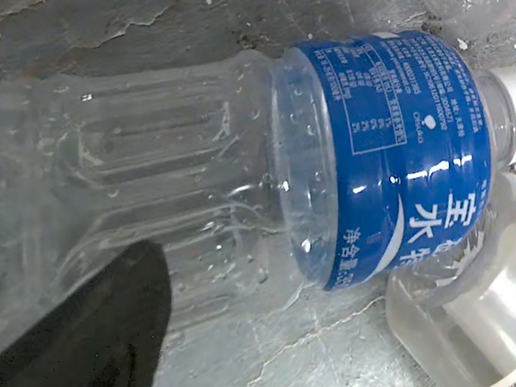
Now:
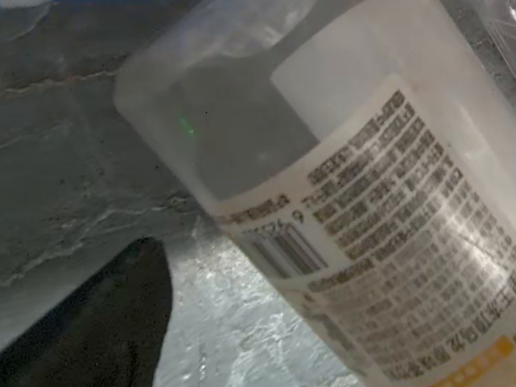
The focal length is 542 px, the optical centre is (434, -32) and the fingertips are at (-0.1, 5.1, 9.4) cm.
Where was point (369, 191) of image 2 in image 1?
out of view
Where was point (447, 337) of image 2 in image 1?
out of view
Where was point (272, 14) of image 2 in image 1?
[491, 259]
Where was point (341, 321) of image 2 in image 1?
out of view
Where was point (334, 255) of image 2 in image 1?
out of view
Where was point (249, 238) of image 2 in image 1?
out of view
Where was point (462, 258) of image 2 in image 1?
out of view
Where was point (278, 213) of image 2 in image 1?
out of view
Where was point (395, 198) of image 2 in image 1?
out of view
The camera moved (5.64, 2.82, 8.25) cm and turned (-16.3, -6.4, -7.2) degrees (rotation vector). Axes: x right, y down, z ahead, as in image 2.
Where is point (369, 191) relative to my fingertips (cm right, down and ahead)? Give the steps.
Match in image 1: out of view, so can't triangulate
Depth by eye ≈ 8.8 cm
Right of the camera ≈ -1.1 cm
Down from the camera ≈ 3.4 cm
Offset = (right, down, depth) − fingertips = (-1.1, 3.4, 8.8) − (-0.1, 5.1, 9.4) = (-1.0, -1.7, -0.6) cm
Would closing now pinch that exact spot? no
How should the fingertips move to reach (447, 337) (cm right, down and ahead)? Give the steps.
Match in image 1: out of view, so can't triangulate
Depth by eye ≈ 9.5 cm
Right of the camera ≈ 0.2 cm
Down from the camera ≈ 6.1 cm
Offset = (right, down, depth) − fingertips = (0.2, 6.1, 9.5) − (-0.1, 5.1, 9.4) = (0.3, 1.0, 0.1) cm
Would closing now pinch that exact spot? yes
